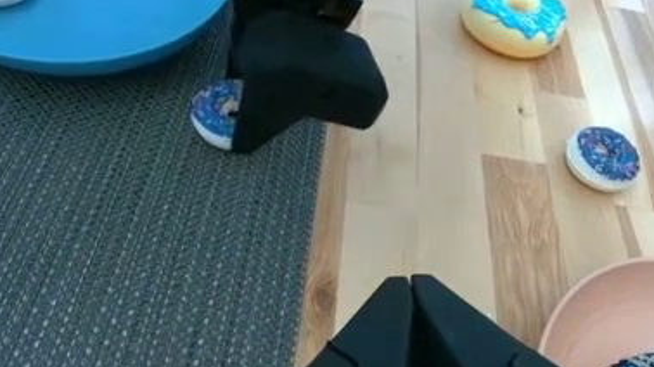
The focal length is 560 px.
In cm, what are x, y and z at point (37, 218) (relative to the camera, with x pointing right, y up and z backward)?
(-14.7, -1.8, -29.4)

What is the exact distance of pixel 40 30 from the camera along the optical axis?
1.209 ft

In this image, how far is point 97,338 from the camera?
0.260m

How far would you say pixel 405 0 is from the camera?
465 millimetres

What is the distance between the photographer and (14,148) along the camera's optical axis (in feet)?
1.045

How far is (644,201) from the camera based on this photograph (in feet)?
1.196

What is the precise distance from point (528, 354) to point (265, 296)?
0.739ft

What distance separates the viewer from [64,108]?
0.341m

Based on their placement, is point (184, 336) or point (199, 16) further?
point (199, 16)

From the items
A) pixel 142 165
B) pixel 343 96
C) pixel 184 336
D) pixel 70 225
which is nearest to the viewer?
pixel 343 96

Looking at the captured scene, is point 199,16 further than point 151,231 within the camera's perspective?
Yes

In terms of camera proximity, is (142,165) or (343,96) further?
(142,165)

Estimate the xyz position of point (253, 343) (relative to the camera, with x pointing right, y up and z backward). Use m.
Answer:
(-0.035, -0.077, -0.269)

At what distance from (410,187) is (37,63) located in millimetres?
224

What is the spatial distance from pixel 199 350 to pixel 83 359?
0.050 m

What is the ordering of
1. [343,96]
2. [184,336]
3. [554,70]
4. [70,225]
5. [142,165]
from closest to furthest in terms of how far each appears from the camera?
[343,96], [184,336], [70,225], [142,165], [554,70]

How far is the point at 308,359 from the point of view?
10.55 inches

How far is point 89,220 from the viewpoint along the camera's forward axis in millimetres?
297

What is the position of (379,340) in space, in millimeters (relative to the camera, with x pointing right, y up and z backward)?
(7, -21, -75)

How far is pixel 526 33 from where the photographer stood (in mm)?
419

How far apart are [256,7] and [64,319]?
170mm

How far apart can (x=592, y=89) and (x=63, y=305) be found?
0.392 metres

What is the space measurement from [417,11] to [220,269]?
0.281 m
